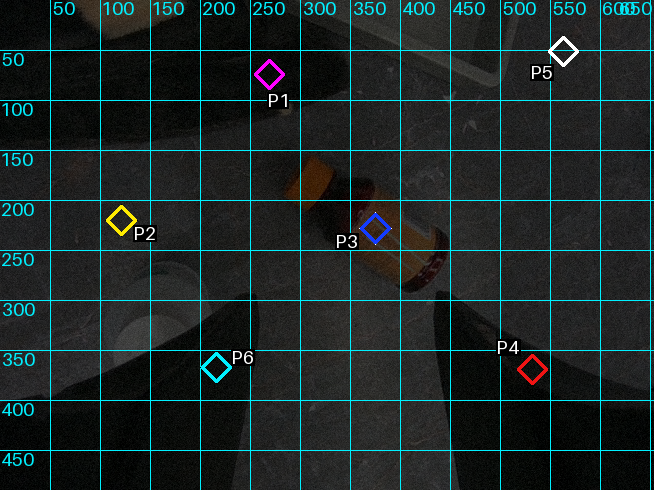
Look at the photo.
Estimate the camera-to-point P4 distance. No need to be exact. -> around 3in
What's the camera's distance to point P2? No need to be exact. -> around 10in
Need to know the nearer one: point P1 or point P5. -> point P1
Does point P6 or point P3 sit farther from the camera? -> point P3
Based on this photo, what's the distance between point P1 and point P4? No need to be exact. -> around 9in
